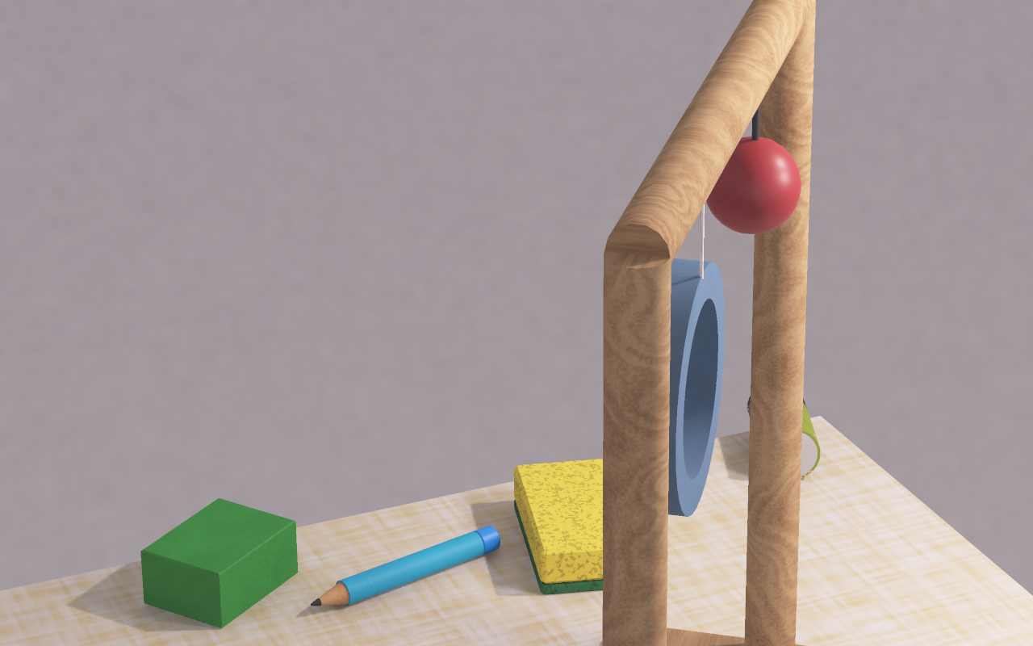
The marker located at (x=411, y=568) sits 5.5 ft from the camera.
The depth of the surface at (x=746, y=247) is 14.5 ft.
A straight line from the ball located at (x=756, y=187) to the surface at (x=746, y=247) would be 10.0 ft long.
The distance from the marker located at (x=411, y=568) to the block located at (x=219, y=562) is 0.3 ft.
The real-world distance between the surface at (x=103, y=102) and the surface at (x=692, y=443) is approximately 12.1 ft.
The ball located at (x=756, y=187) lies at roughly 4.5 ft from the camera.
